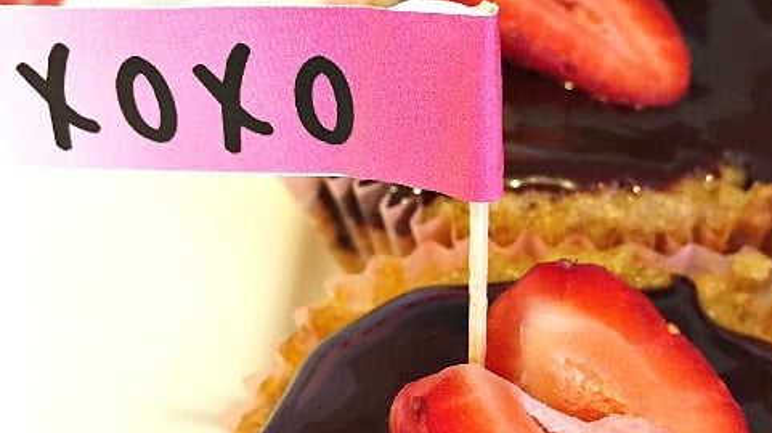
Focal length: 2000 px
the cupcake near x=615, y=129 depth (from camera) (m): 0.231
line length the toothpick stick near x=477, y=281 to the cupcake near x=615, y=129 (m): 0.052
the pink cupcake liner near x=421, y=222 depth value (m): 0.232
